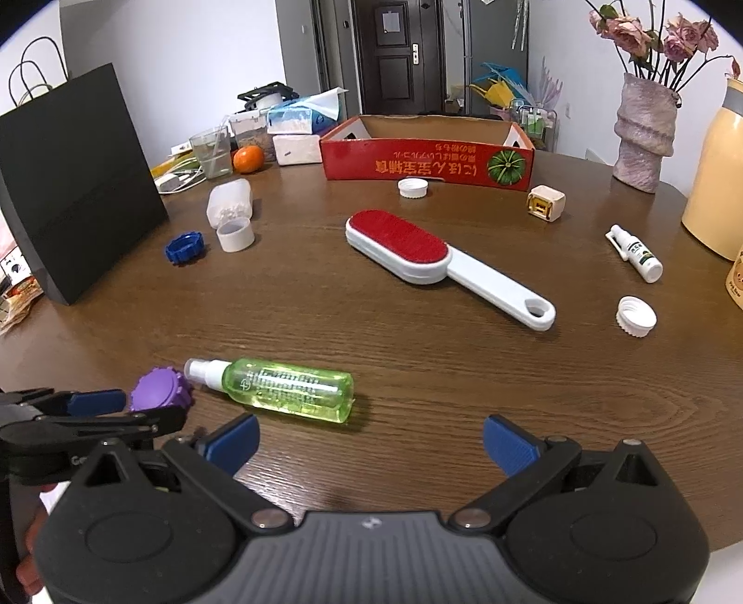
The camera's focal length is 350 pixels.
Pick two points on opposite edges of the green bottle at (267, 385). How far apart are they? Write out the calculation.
True size ≈ 3.1 cm
Edge pixels: (264, 408), (272, 362)
Apparent size = √((272 - 264)² + (408 - 362)²) = 47 px
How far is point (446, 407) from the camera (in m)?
0.23
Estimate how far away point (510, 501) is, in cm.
6.1
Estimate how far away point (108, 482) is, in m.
0.06
